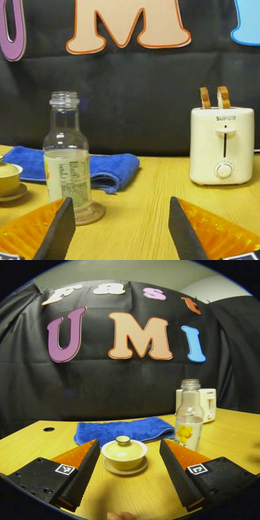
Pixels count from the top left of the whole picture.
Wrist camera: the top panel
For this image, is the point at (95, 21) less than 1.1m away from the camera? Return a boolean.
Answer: true
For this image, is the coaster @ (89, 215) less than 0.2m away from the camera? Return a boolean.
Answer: false
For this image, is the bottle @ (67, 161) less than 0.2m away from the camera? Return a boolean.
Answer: false
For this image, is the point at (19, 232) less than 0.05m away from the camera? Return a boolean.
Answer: false
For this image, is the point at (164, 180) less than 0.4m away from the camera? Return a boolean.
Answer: false
